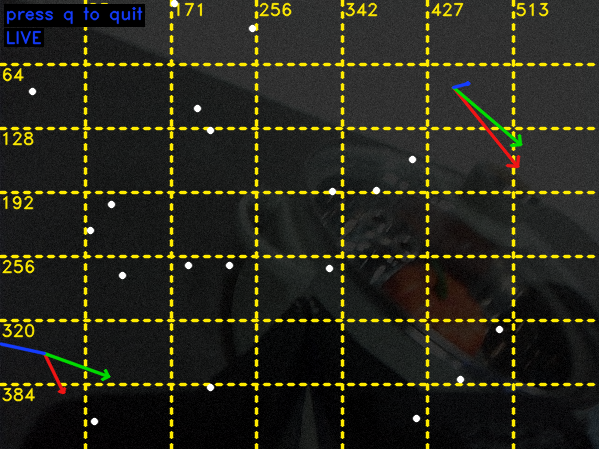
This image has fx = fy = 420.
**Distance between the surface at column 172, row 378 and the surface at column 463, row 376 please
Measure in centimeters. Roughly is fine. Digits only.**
18

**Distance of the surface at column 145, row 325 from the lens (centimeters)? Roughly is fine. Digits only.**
30

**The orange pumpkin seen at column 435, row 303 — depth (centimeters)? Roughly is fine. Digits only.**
30

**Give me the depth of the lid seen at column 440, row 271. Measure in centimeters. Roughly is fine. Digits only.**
31

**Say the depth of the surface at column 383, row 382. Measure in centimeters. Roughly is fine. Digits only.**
8

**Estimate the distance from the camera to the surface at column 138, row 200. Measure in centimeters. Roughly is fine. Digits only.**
40

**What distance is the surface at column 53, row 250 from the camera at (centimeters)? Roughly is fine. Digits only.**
31

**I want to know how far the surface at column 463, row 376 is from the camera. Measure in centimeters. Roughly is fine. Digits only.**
20

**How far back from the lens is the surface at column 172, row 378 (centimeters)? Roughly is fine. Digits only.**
28

